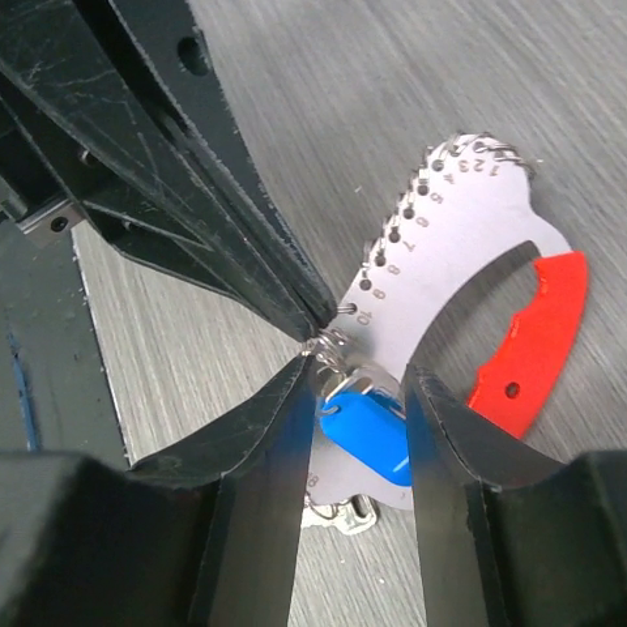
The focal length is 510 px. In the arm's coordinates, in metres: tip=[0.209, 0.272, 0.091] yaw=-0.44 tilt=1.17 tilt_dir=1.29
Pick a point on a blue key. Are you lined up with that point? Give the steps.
Blue key: pixel (359, 425)
Going straight down, the gripper lands at: (387, 386)
Error right in the image ≈ -0.008 m
Error up in the image ≈ -0.013 m
Image right, in the arm's axes = (cos(yaw), sin(yaw)) = (cos(-0.44), sin(-0.44)) = (0.905, -0.426)
Image up, in the arm's axes = (-sin(yaw), cos(yaw)) = (0.426, 0.905)
Move = error right · image right + error up · image up = -0.008 · (0.905, -0.426) + (-0.013) · (0.426, 0.905) = (-0.013, -0.008) m
New position = tip + move = (0.209, 0.272) + (-0.013, -0.008) = (0.196, 0.264) m
Length of the move = √((-0.013)² + (-0.008)²) = 0.015 m
Lined up (within 0.02 m)? 0.015 < 0.02, so yes
